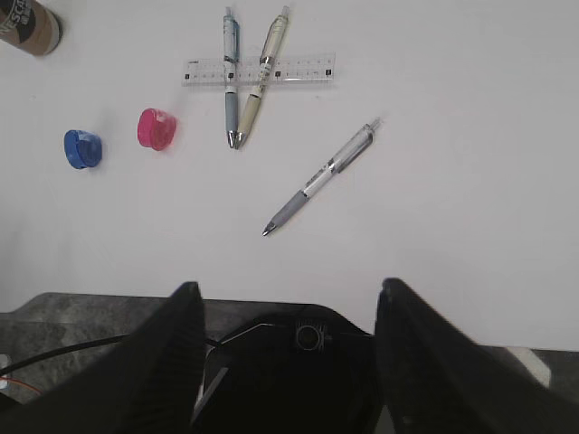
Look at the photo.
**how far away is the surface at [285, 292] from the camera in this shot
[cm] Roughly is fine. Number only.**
40

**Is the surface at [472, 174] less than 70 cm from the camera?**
yes

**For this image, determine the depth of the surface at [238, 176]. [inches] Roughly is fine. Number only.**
17

